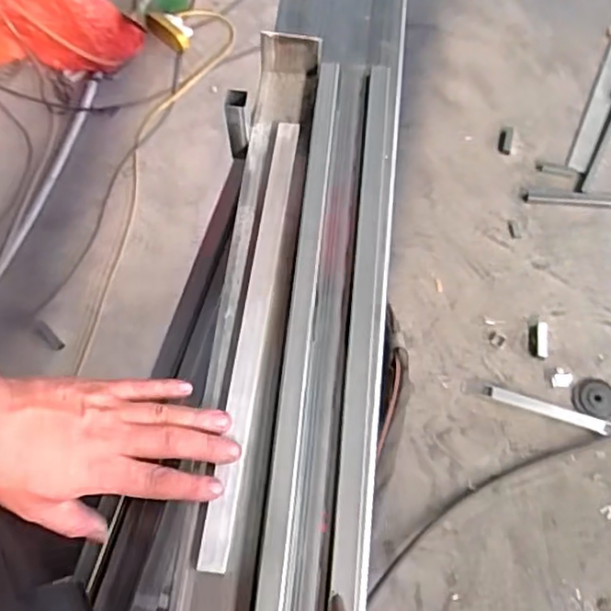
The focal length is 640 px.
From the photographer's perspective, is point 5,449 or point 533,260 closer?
point 5,449

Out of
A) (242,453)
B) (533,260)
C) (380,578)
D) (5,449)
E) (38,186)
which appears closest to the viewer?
(5,449)

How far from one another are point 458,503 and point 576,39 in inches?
50.42

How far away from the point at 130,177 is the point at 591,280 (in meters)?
1.154

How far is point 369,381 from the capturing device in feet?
1.766

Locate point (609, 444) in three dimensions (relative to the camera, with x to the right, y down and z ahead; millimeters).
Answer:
(639, 291, 1334)

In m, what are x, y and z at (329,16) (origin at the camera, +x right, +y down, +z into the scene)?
(0.028, -0.331, 0.726)

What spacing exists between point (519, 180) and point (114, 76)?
1108 millimetres

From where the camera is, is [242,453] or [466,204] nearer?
[242,453]

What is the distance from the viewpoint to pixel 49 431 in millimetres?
443

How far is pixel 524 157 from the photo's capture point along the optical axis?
62.98 inches

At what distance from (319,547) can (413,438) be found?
92.1 cm

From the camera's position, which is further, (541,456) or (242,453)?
(541,456)

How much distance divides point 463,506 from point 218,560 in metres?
0.944

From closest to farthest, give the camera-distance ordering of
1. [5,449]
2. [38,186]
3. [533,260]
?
[5,449] < [533,260] < [38,186]

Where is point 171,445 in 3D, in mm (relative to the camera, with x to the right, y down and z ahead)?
(-97, 102, 471)

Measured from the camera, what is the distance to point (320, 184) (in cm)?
59.4

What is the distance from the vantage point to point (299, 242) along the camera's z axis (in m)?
0.571

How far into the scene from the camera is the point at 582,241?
150.7cm

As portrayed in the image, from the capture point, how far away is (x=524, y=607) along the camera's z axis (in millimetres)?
1230

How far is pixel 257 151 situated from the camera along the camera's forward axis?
64.0cm

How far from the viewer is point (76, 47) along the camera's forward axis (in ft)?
5.417

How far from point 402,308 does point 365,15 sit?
0.850 m
